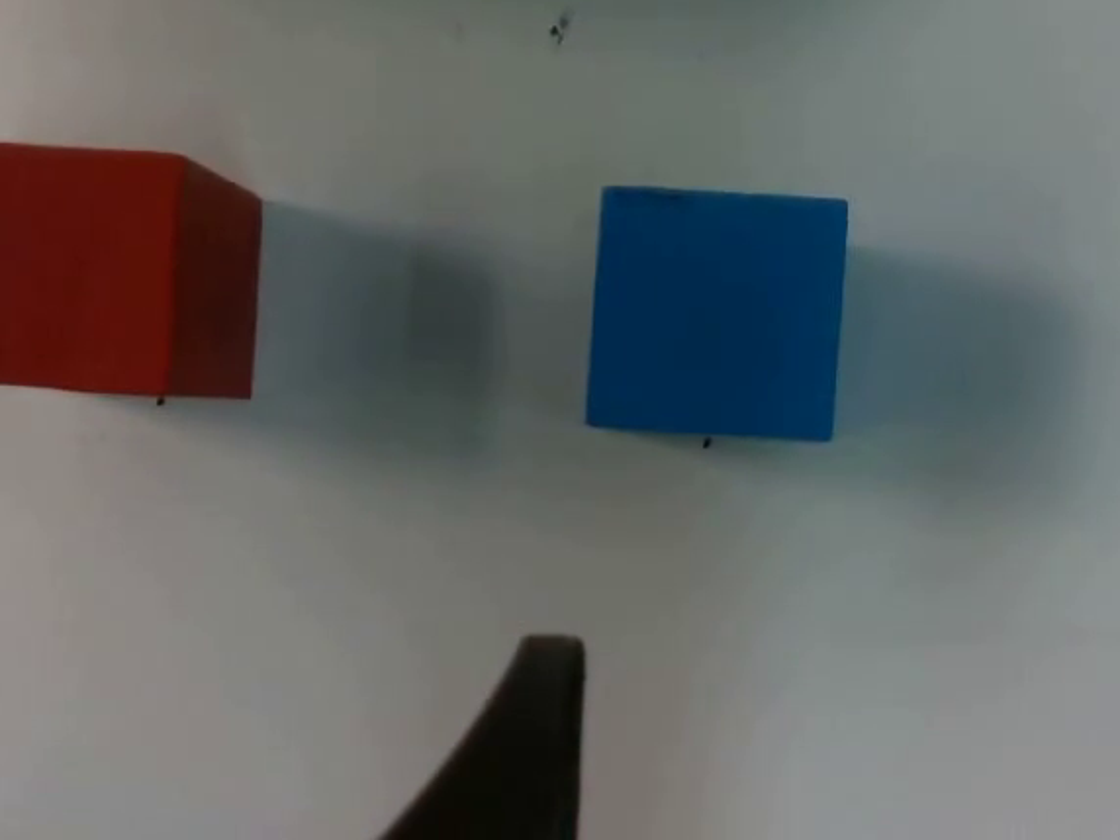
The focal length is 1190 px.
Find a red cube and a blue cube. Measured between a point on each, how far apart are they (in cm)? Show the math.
Red cube: at (118, 275), depth ≈ 24.2 cm
Blue cube: at (719, 312), depth ≈ 23.9 cm
Gap in the image plane ≈ 12.1 cm
Depth gap = 24.2 - 23.9 = 0.3 cm
Total distance = sqrt(gap in the image plane^2 + depth gap^2) = sqrt(12.1^2 + 0.3^2) = 12.1 cm
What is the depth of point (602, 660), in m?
0.290
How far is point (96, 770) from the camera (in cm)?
29.3
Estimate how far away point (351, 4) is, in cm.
29.4
